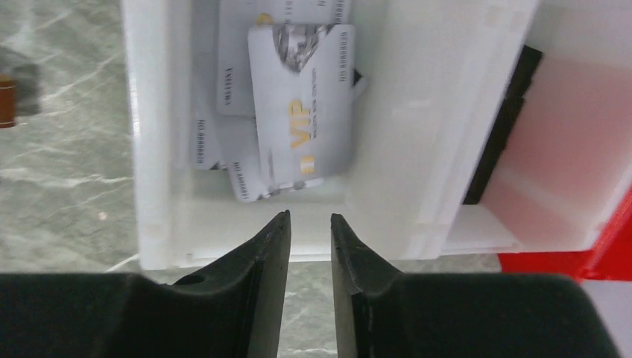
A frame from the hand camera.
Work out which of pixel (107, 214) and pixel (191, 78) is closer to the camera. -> pixel (191, 78)
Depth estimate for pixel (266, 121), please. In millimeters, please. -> about 176 mm
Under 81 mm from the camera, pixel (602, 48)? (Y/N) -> N
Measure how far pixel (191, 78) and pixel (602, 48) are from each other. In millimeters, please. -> about 224 mm
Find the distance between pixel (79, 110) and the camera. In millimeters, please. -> about 161 mm
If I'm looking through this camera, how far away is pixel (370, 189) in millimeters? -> about 186 mm
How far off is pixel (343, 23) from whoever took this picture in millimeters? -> about 166 mm
